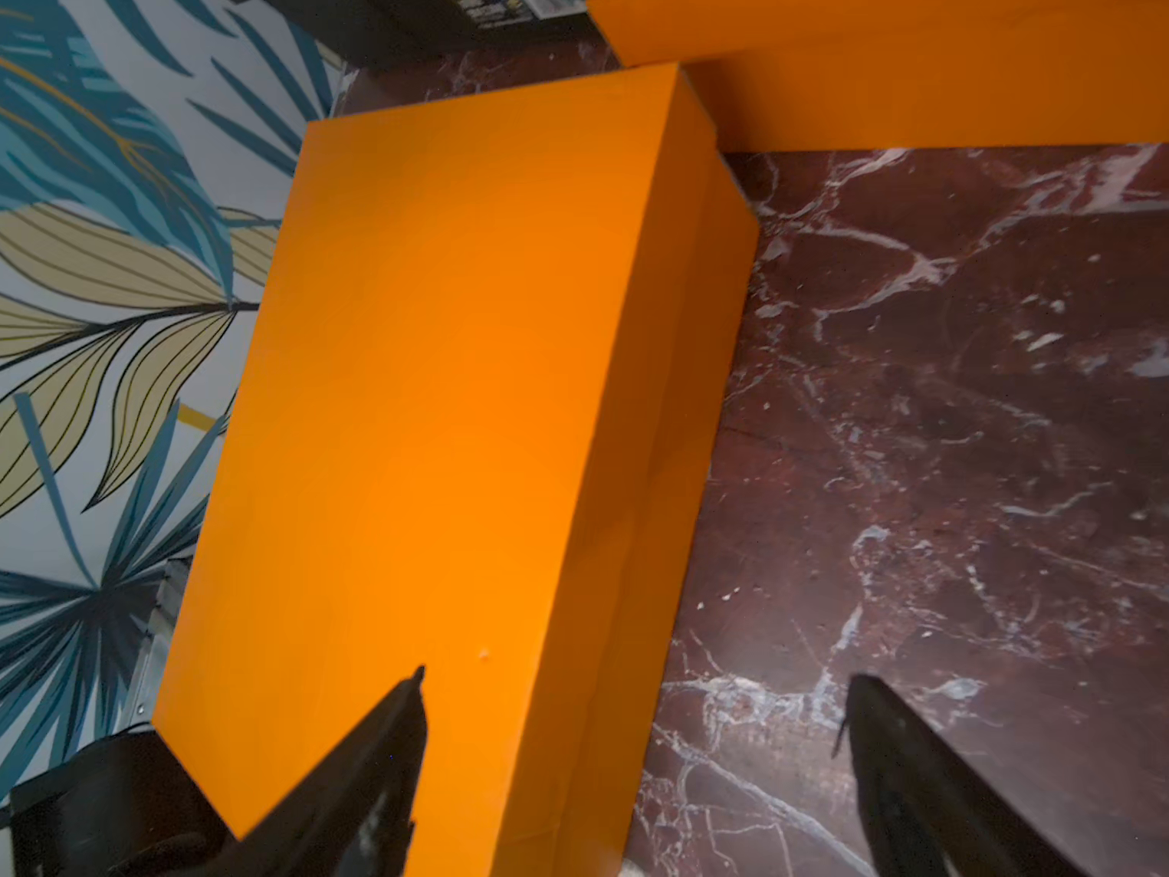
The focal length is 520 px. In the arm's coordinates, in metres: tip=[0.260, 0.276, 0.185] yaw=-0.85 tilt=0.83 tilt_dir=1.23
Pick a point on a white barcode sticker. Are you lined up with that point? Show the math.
White barcode sticker: at (542, 6)
Going straight down, the gripper lands at: (812, 609)
Offset right in the picture ≈ -0.136 m
Offset up in the picture ≈ 0.348 m
Picture right, in the arm's axes = (cos(yaw), sin(yaw)) = (cos(-0.85), sin(-0.85)) = (0.660, -0.751)
Picture up, in the arm's axes = (-sin(yaw), cos(yaw)) = (0.751, 0.660)
Move = offset right × picture right + offset up × picture up = -0.136 × (0.660, -0.751) + 0.348 × (0.751, 0.660) = (0.172, 0.332) m
Target = tip + move = (0.260, 0.276) + (0.172, 0.332) = (0.432, 0.608) m
Length of the move = √(0.172² + 0.332²) = 0.374 m
Lined up (within 0.02 m)? 0.374 ≥ 0.02, so no
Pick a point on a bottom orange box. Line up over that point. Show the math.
Bottom orange box: at (471, 444)
Going straight down, the gripper lands at: (812, 609)
Offset right in the picture ≈ -0.102 m
Offset up in the picture ≈ 0.063 m
Picture right, in the arm's axes = (cos(yaw), sin(yaw)) = (cos(-0.85), sin(-0.85)) = (0.660, -0.751)
Picture up, in the arm's axes = (-sin(yaw), cos(yaw)) = (0.751, 0.660)
Move = offset right × picture right + offset up × picture up = -0.102 × (0.660, -0.751) + 0.063 × (0.751, 0.660) = (-0.020, 0.118) m
Target = tip + move = (0.260, 0.276) + (-0.020, 0.118) = (0.240, 0.394) m
Length of the move = √((-0.020)² + 0.118²) = 0.120 m
Lined up to begin with (within 0.02 m)? 0.120 ≥ 0.02, so no
